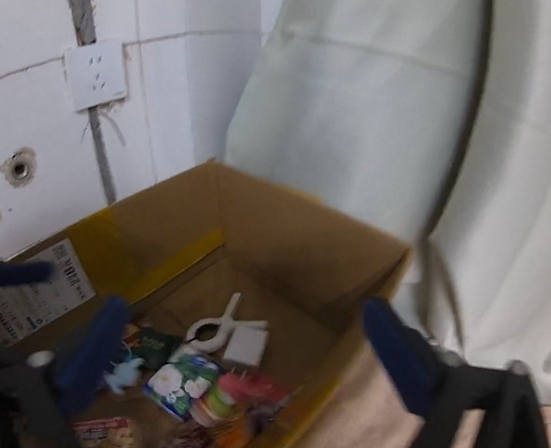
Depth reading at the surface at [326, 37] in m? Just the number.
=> 0.186
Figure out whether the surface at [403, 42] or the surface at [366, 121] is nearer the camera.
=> surface at [403, 42]
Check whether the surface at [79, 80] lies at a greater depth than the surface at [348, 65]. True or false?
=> true
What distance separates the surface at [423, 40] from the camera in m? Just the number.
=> 0.158
